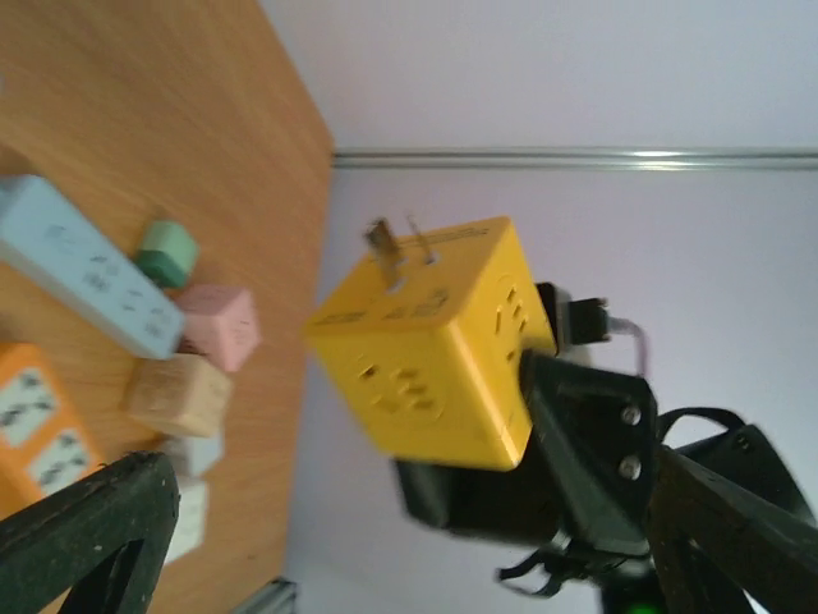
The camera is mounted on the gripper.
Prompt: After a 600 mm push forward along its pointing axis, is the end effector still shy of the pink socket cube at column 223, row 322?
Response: No.

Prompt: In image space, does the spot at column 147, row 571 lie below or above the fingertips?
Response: Below.

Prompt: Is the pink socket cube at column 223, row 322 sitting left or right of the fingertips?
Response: Left.

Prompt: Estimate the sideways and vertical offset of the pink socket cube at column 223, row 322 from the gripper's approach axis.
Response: 163 mm left; 131 mm down.

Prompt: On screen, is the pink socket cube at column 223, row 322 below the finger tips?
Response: No.

